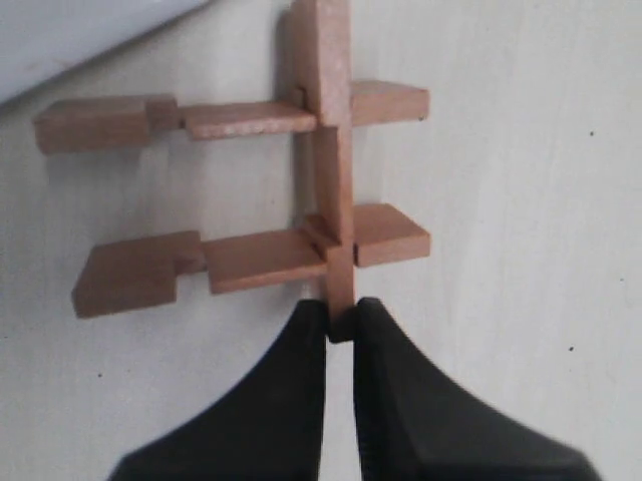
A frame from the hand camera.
Checking: how far is the tray seen at (81, 24) from my camera right now, in meters?
0.103 m

Which has more distance from the camera: the spot at pixel (425, 28) or the spot at pixel (38, 109)?
the spot at pixel (425, 28)

Camera distance of the spot at pixel (323, 228), in meters?
0.119 m

